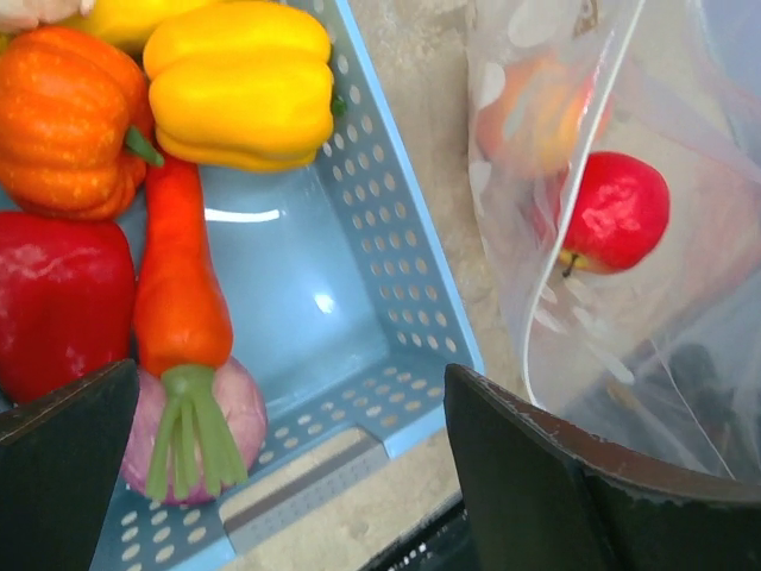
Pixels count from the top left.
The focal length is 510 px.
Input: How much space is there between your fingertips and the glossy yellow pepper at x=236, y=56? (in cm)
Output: I'd put it at 14.4 cm.
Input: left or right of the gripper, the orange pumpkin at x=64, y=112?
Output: Hmm, left.
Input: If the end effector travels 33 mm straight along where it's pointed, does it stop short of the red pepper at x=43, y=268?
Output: yes
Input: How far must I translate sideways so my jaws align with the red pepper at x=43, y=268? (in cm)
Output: 10.1 cm to the left to line up with the red pepper at x=43, y=268.
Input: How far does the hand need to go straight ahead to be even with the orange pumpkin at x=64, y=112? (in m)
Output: Looks like 0.098 m.
